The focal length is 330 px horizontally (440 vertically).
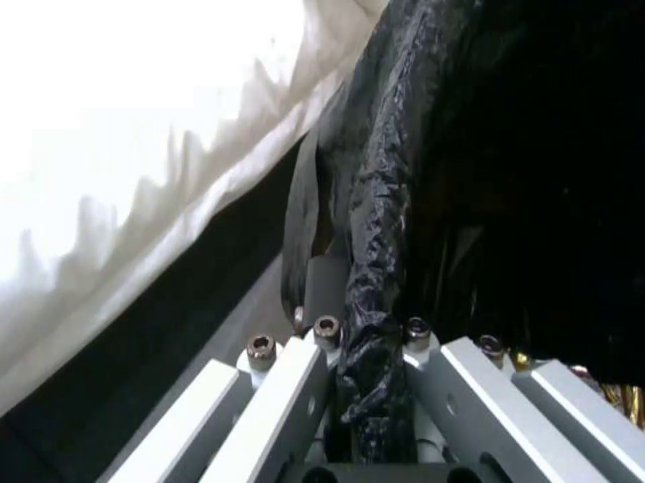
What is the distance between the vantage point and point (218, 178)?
34.4cm

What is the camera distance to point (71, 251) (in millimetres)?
234

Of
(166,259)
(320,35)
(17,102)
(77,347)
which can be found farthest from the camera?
(320,35)

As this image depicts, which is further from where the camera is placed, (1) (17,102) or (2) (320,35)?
(2) (320,35)

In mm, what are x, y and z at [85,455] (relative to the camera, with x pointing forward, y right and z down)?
(308, -224, 149)

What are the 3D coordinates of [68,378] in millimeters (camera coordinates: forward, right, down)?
(290, -227, 89)

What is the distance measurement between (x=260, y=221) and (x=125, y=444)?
0.253 metres

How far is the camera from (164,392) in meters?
0.373

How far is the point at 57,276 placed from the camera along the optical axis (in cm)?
22.8

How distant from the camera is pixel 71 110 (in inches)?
9.41

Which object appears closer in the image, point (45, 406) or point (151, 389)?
point (45, 406)

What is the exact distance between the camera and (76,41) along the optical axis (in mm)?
247

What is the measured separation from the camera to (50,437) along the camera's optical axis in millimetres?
285

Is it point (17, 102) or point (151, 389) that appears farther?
point (151, 389)

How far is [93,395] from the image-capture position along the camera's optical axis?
1.012 feet

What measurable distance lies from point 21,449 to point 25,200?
0.554 feet

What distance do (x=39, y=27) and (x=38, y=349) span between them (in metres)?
0.171

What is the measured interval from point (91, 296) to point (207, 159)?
13.6 cm

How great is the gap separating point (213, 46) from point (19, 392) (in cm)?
26.9

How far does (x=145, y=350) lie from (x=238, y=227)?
155 mm

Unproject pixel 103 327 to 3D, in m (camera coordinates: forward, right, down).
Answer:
(0.280, -0.188, 0.053)

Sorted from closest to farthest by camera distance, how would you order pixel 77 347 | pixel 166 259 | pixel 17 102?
pixel 17 102
pixel 77 347
pixel 166 259

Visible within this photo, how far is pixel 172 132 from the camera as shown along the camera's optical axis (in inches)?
11.61
